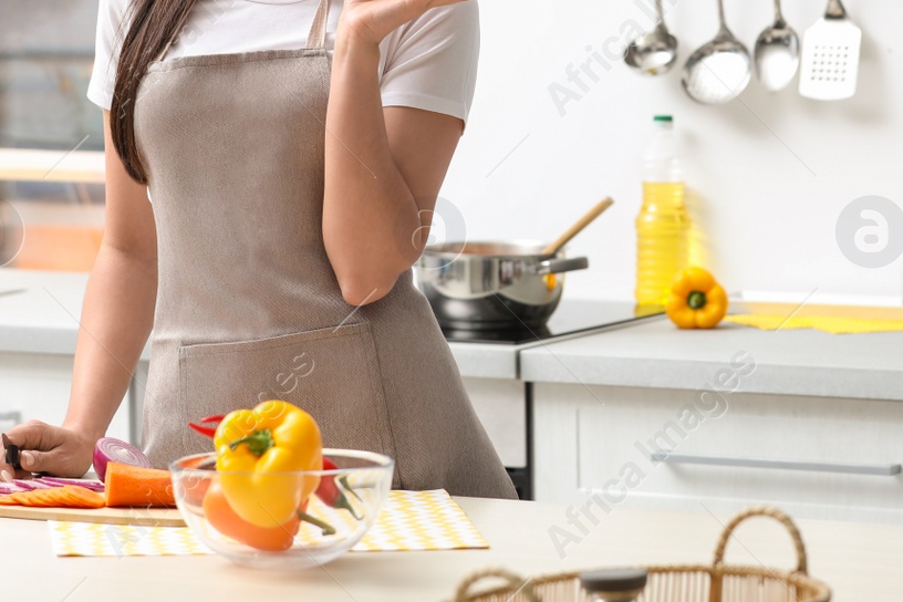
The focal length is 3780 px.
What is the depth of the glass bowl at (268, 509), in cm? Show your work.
Endpoints: (174, 491), (391, 487)
True span ≈ 14.1 cm
Span in the image = √((391 − 174)² + (491 − 487)²) = 217 px
Distance = focal length × true span ÷ span in the image = 3780 × 14.1 ÷ 217 = 245.6 cm
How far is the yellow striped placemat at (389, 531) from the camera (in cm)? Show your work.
Endpoints: (52, 531), (467, 518)
True span ≈ 29.0 cm
Span in the image = √((467 − 52)² + (531 − 518)²) = 415 px
Distance = focal length × true span ÷ span in the image = 3780 × 29.0 ÷ 415 = 264.1 cm
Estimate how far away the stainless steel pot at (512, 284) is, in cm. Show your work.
Endpoints: (414, 267), (587, 267)
True span ≈ 21.3 cm
Span in the image = 587 − 414 = 173 px
Distance = focal length × true span ÷ span in the image = 3780 × 21.3 ÷ 173 = 465.4 cm
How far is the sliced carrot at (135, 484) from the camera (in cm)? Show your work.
Endpoints: (104, 485), (172, 486)
True span ≈ 5.0 cm
Span in the image = √((172 − 104)² + (486 − 485)²) = 68 px
Distance = focal length × true span ÷ span in the image = 3780 × 5.0 ÷ 68 = 277.9 cm
